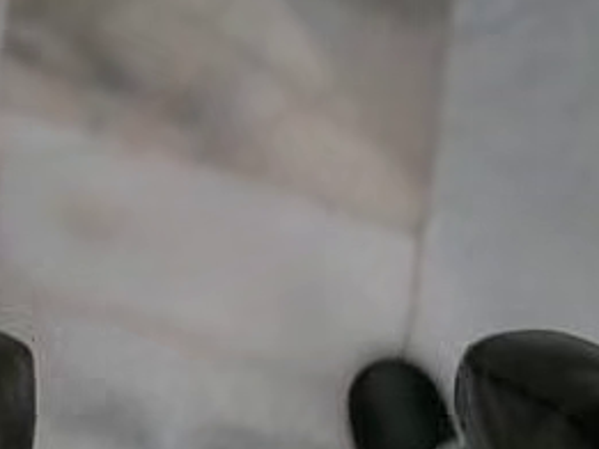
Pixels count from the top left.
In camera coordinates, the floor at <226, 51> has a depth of 66.2 cm.
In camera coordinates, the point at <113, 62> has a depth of 66.2 cm.
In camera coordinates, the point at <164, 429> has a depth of 64.1 cm.
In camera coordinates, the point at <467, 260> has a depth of 65.0 cm.
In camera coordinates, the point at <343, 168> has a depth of 65.5 cm.
